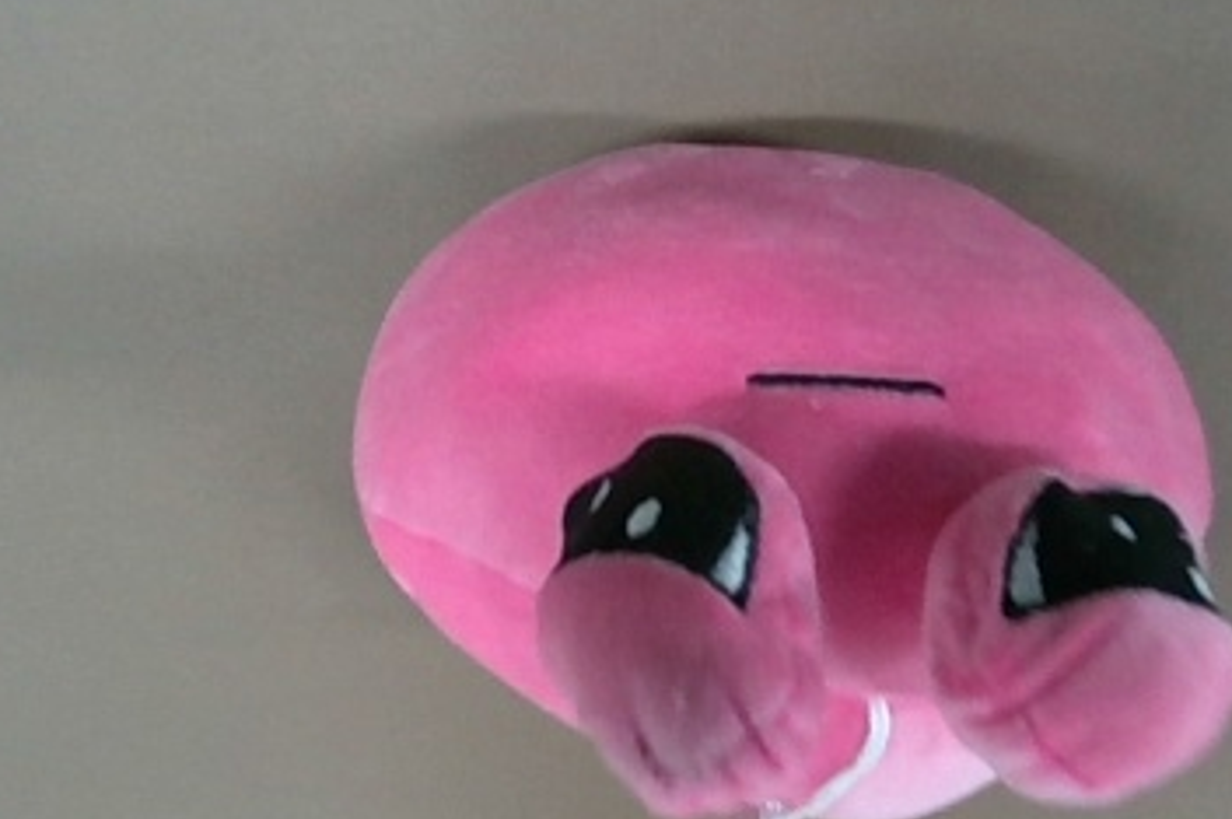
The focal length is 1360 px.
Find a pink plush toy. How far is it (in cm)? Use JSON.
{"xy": [852, 565], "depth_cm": 23.8}
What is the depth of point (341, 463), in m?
0.385
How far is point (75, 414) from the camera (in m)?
0.376
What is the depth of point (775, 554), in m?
0.206
